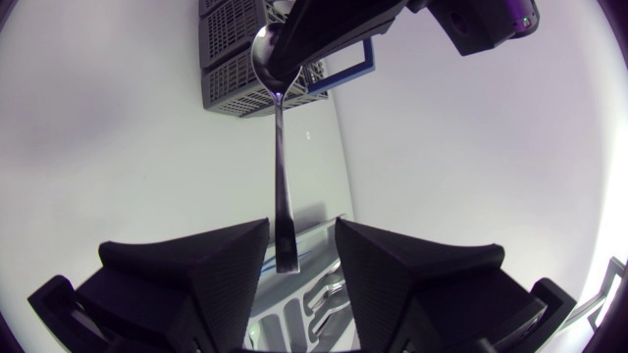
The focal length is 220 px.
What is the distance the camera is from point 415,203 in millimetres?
676

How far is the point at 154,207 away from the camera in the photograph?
0.18 m

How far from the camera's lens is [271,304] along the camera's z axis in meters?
0.26

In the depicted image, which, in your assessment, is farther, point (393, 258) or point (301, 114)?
point (301, 114)

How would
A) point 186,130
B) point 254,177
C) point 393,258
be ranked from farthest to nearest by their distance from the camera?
point 254,177
point 186,130
point 393,258

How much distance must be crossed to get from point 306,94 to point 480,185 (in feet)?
2.20

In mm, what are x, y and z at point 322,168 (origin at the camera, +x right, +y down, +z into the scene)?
(45, 7, 579)

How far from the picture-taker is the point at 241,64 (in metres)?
0.23

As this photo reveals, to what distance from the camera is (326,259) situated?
43.6 centimetres

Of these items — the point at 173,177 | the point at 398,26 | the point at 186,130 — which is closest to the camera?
the point at 173,177

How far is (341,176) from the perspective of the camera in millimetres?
710

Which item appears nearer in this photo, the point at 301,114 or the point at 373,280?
the point at 373,280

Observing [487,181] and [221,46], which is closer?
[221,46]

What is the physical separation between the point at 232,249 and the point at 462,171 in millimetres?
753

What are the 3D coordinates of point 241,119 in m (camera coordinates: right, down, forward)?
(-0.097, -0.071, 0.330)

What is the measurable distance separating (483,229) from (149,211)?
0.87m

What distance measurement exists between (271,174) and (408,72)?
1.974 ft

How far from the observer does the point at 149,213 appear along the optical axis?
0.18 meters

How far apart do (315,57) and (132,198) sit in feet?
0.66

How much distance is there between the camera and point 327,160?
24.34 inches

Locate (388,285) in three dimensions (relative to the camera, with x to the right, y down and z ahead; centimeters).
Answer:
(2.8, 4.1, 6.4)

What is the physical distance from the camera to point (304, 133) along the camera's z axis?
51.9cm

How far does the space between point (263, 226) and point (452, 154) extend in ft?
2.32
